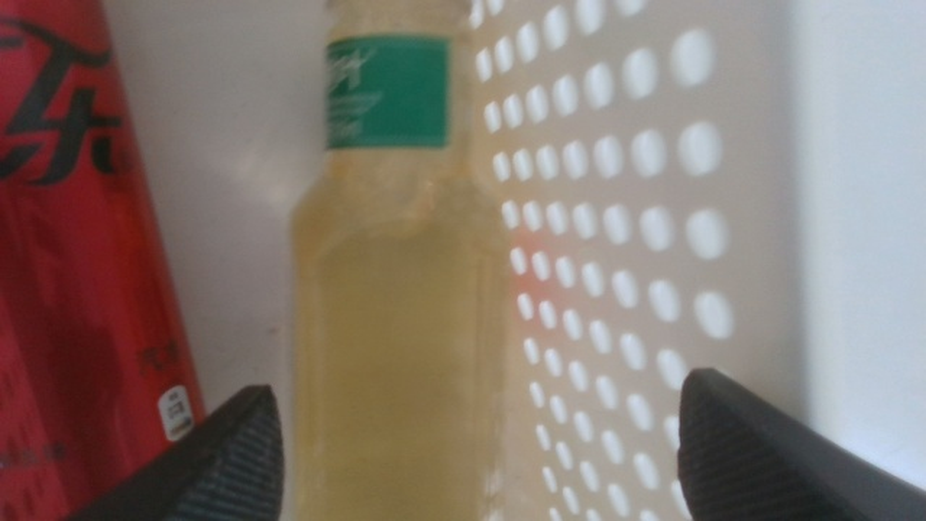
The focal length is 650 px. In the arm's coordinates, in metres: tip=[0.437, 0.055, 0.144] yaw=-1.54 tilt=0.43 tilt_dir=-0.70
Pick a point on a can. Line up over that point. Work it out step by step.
Can: at (73, 261)
Spot straight below the gripper: (440, 390)
Gap right in the picture ~ -0.077 m
Gap up in the picture ~ 0.032 m
Picture right, in the arm's axes = (cos(yaw), sin(yaw)) = (cos(-1.54), sin(-1.54)) = (0.031, -1.000)
Picture up, in the arm's axes = (-sin(yaw), cos(yaw)) = (1.000, 0.031)
Move = gap right * picture right + gap up * picture up = -0.077 * (0.031, -1.000) + 0.032 * (1.000, 0.031) = (0.030, 0.078) m
Goal = tip + move = (0.437, 0.055) + (0.030, 0.078) = (0.467, 0.133) m
Length of the move = sqrt(0.030**2 + 0.078**2) = 0.084 m
Lined up already (within 0.02 m)? 0.084 >= 0.02, so no
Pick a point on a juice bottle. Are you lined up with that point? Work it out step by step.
Juice bottle: at (392, 291)
Spot straight below the gripper: (440, 390)
Gap right in the picture ~ -0.010 m
Gap up in the picture ~ 0.023 m
Picture right, in the arm's axes = (cos(yaw), sin(yaw)) = (cos(-1.54), sin(-1.54)) = (0.031, -1.000)
Picture up, in the arm's axes = (-sin(yaw), cos(yaw)) = (1.000, 0.031)
Move = gap right * picture right + gap up * picture up = -0.010 * (0.031, -1.000) + 0.023 * (1.000, 0.031) = (0.023, 0.011) m
Goal = tip + move = (0.437, 0.055) + (0.023, 0.011) = (0.460, 0.066) m
Length of the move = sqrt(0.023**2 + 0.011**2) = 0.025 m
Lined up (within 0.02 m)? 0.025 >= 0.02, so no
